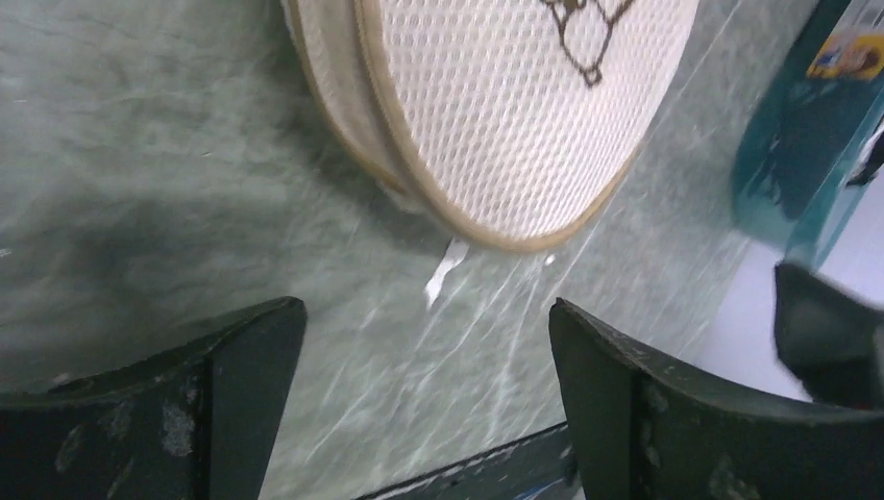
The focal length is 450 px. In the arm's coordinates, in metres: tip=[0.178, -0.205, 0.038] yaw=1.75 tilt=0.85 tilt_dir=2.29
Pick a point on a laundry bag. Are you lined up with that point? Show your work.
Laundry bag: at (489, 98)
Going straight down, the gripper lands at: (369, 272)
Error right in the picture: about 0.020 m
Error up in the picture: about 0.065 m
Picture right, in the arm's axes = (cos(yaw), sin(yaw)) = (cos(1.75), sin(1.75)) = (-0.178, 0.984)
Picture up, in the arm's axes = (-sin(yaw), cos(yaw)) = (-0.984, -0.178)
Move = error right * picture right + error up * picture up = 0.020 * (-0.178, 0.984) + 0.065 * (-0.984, -0.178) = (-0.068, 0.008) m
Target = tip + move = (0.178, -0.205) + (-0.068, 0.008) = (0.110, -0.197) m
Length of the move = sqrt((-0.068)^2 + 0.008^2) = 0.068 m
Lined up (within 0.02 m)? 0.068 >= 0.02, so no
